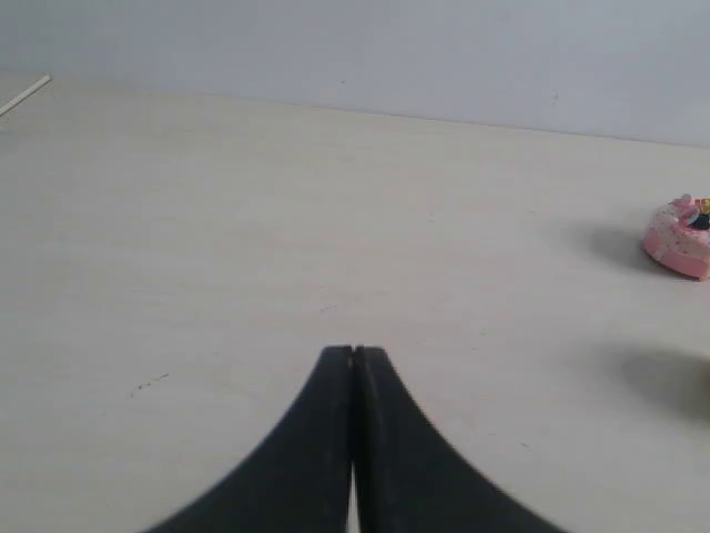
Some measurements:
1. Pixel x=142, y=46 — depth? Answer in a sentence.
The scene depth at pixel x=142, y=46 is 60.7 cm.
2. I'd like the distance from the camera to the toy cake at x=678, y=237. Answer in a sentence.
The range from the camera to the toy cake at x=678, y=237 is 40.1 cm.
3. Give me the depth of pixel x=530, y=495. Answer in a sentence.
From the look of it, pixel x=530, y=495 is 25.8 cm from the camera.
4. I'd like the distance from the camera to pixel x=304, y=249. Answer in a sentence.
The depth of pixel x=304, y=249 is 39.7 cm.
5. The toy cake at x=678, y=237 is how far from pixel x=59, y=191? Answer in a sentence.
distance from pixel x=59, y=191 to the toy cake at x=678, y=237 is roughly 46.7 cm
6. Pixel x=695, y=60 or pixel x=89, y=238: which one is nearer the camera? Answer in a sentence.
Out of pixel x=695, y=60 and pixel x=89, y=238, closest to the camera is pixel x=89, y=238.
